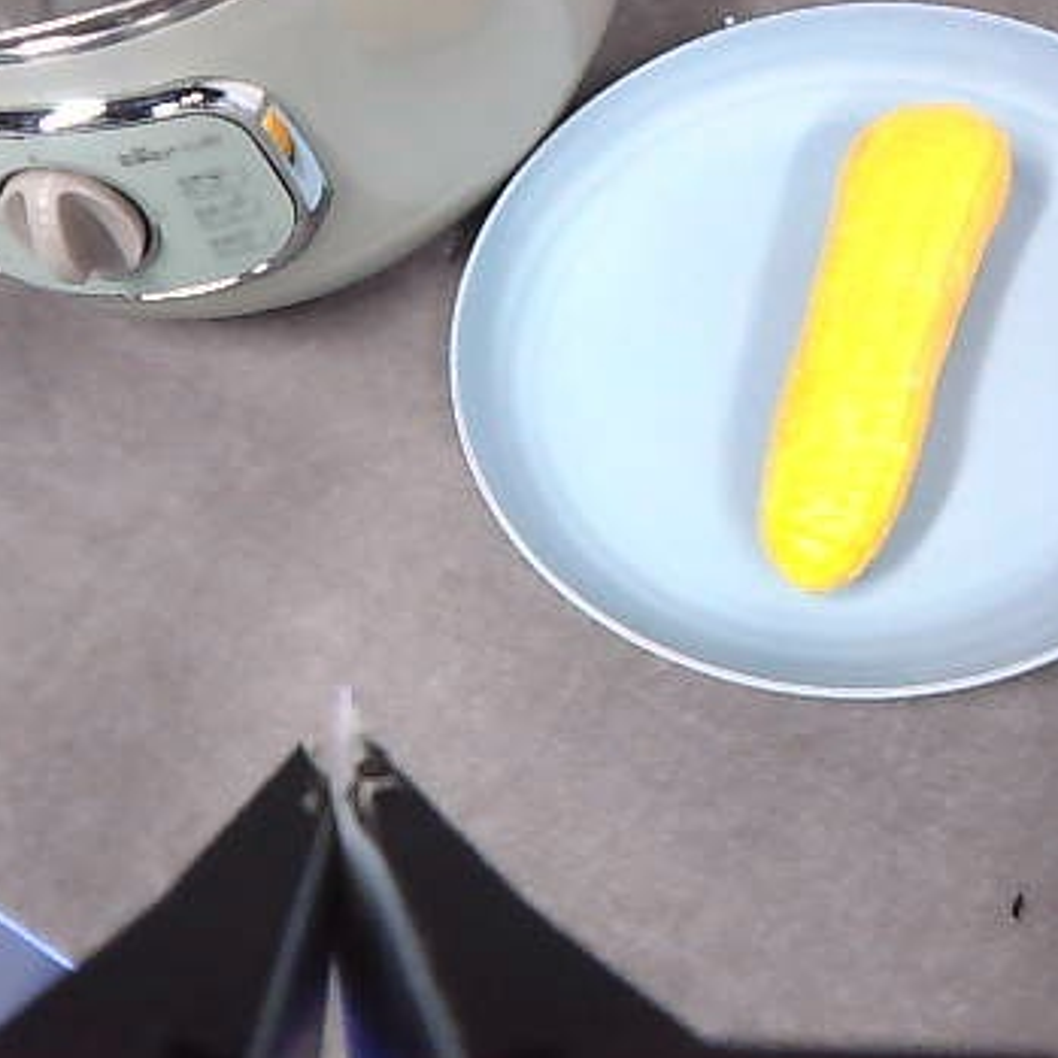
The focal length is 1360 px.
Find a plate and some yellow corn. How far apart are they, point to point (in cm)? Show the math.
Plate: at (641, 265), depth ≈ 39.5 cm
Yellow corn: at (926, 180), depth ≈ 34.3 cm
Difference across the image ≈ 6.0 cm
Depth difference = 39.5 − 34.3 = 5.2 cm
Distance = √(difference across the image² + depth difference²) = √(6.0² + 5.2²) = 7.9 cm
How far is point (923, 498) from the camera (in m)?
0.346
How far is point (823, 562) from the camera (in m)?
0.326
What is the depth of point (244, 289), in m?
0.388
